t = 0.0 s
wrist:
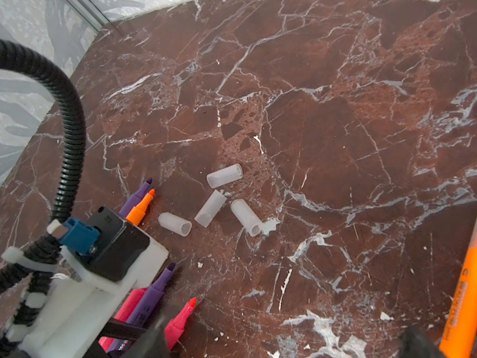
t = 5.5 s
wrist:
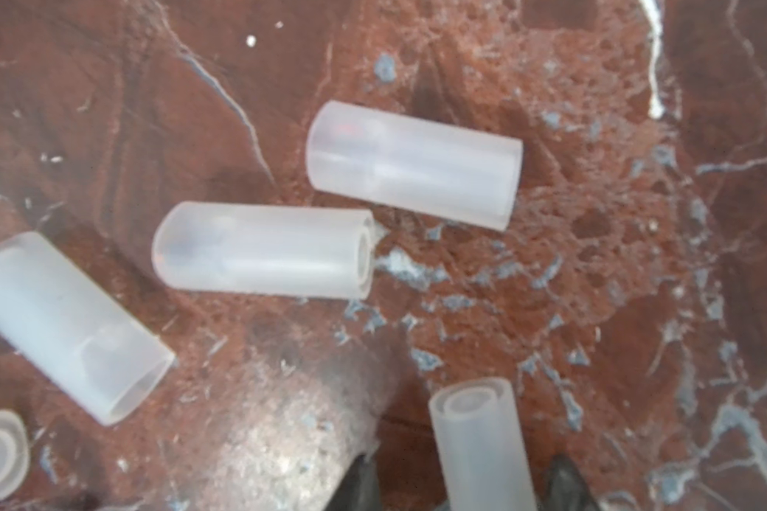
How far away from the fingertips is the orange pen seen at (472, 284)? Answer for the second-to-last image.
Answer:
0.152 m
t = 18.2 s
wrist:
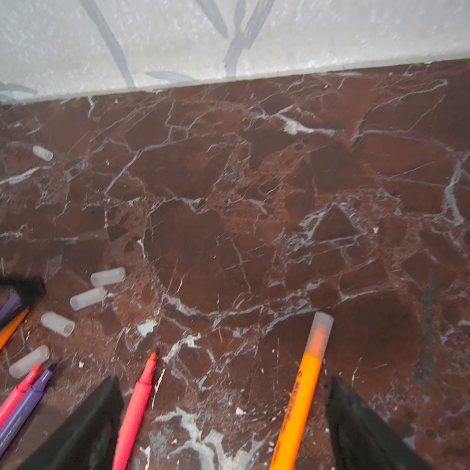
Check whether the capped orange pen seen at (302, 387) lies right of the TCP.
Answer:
yes
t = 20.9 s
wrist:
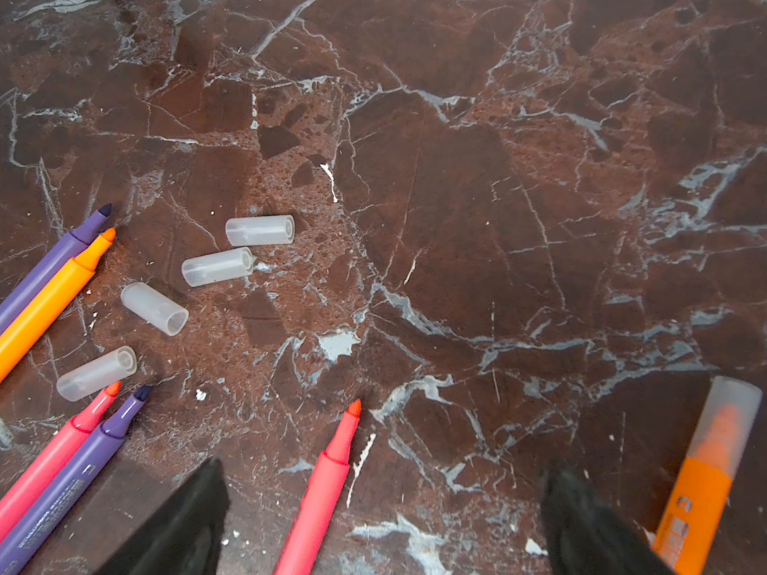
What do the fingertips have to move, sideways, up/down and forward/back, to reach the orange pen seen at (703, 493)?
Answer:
right: 0.127 m, down: 0.058 m, forward: 0.033 m
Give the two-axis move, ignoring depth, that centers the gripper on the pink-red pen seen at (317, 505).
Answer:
left: 0.025 m, down: 0.087 m
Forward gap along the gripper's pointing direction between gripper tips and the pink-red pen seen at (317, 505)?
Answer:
0.049 m
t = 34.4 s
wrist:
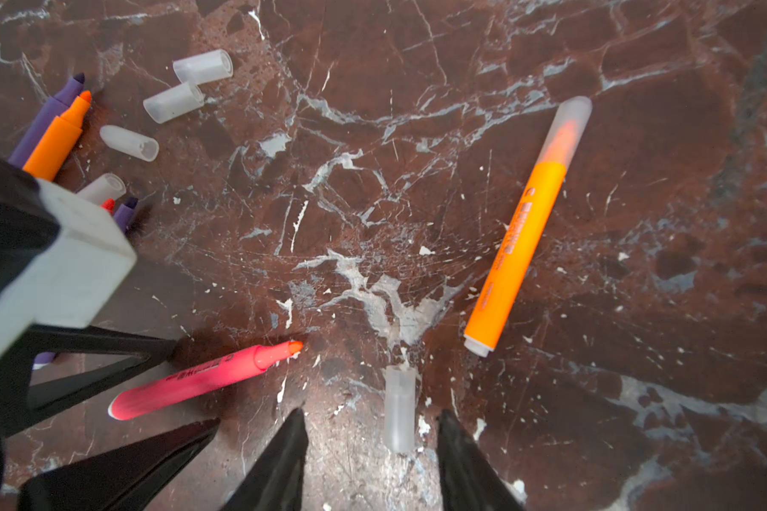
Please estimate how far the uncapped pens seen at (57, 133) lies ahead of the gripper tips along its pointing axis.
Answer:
0.170 m
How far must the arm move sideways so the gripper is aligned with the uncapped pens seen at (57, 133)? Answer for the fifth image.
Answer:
left: 0.226 m
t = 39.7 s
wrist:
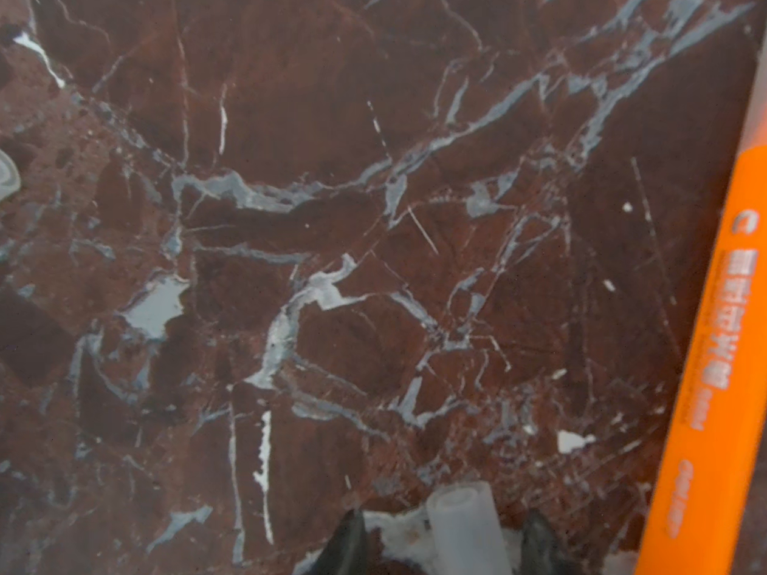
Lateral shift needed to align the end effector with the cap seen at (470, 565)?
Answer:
right: 0.009 m
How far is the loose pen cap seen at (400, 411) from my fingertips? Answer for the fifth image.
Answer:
0.069 m
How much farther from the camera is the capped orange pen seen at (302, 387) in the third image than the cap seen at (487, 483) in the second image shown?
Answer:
0.116 m
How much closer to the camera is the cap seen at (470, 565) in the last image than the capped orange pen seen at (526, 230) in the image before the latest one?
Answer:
0.049 m
